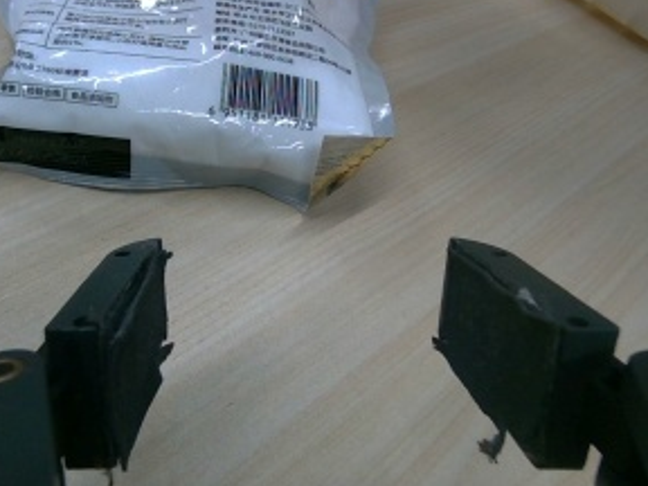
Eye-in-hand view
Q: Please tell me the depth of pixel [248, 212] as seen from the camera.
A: Seen from the camera, pixel [248, 212] lies at a depth of 17.3 cm.
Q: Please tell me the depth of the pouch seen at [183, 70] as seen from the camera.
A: Seen from the camera, the pouch seen at [183, 70] lies at a depth of 16.2 cm.
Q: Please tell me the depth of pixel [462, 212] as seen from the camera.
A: Seen from the camera, pixel [462, 212] lies at a depth of 20.3 cm.
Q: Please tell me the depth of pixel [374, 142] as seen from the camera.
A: Seen from the camera, pixel [374, 142] lies at a depth of 18.1 cm.
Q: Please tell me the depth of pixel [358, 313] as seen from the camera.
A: Seen from the camera, pixel [358, 313] lies at a depth of 16.4 cm.
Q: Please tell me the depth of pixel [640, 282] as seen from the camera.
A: Seen from the camera, pixel [640, 282] lies at a depth of 20.8 cm.
